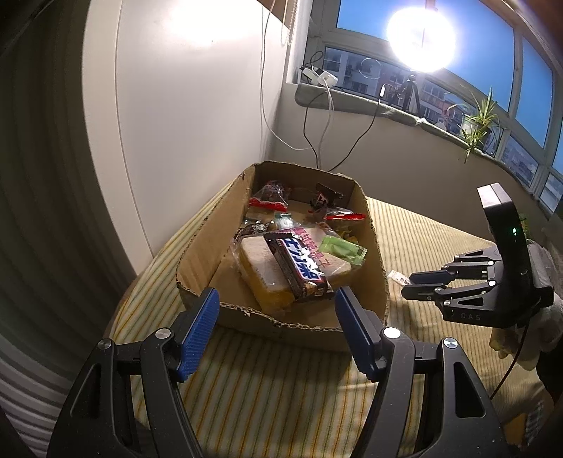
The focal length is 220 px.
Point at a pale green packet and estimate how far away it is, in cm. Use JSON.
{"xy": [343, 248], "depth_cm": 20.3}
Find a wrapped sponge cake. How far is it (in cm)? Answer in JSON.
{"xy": [267, 271], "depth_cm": 19.4}
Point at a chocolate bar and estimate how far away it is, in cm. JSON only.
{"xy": [303, 268], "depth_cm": 17.5}
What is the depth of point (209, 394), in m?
0.134
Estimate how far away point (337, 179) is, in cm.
33.2
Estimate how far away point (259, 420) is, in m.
0.123
